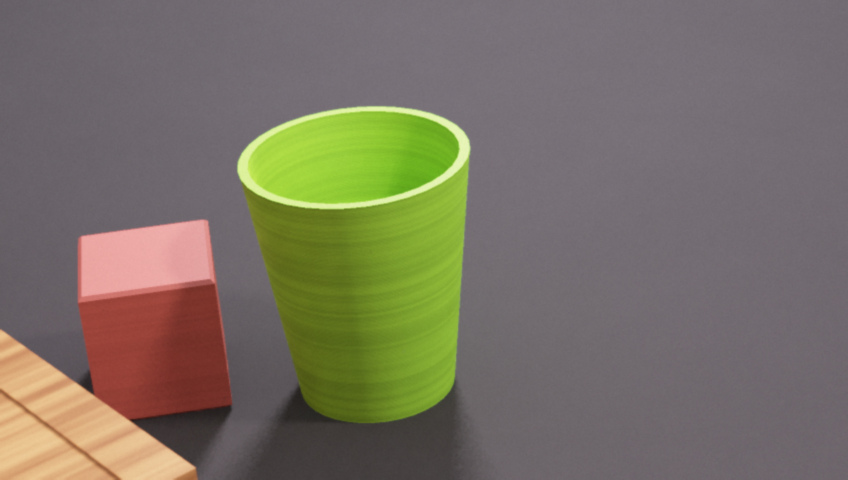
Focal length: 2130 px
| point column 345, row 296 depth value (cm) | 65 |
| the block at column 153, row 320 vs point column 707, row 224 closest | block at column 153, row 320 |
| depth of point column 189, row 111 (cm) | 90 |
| point column 774, row 351 depth (from camera) (cm) | 69 |
| camera depth of the cup at column 364, row 258 (cm) | 64 |
| estimated depth of point column 374, row 164 (cm) | 69 |
| range to point column 476, row 271 (cm) | 76 |
